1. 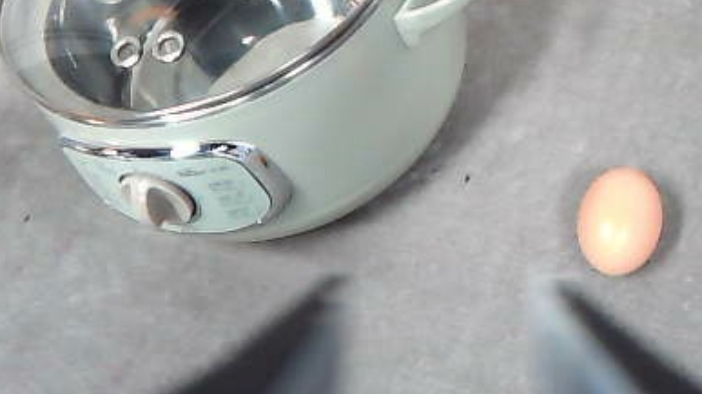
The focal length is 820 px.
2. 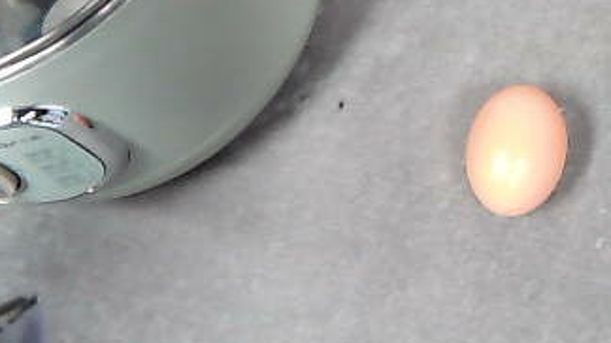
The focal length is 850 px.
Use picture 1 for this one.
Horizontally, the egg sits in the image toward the right.
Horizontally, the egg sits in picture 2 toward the right.
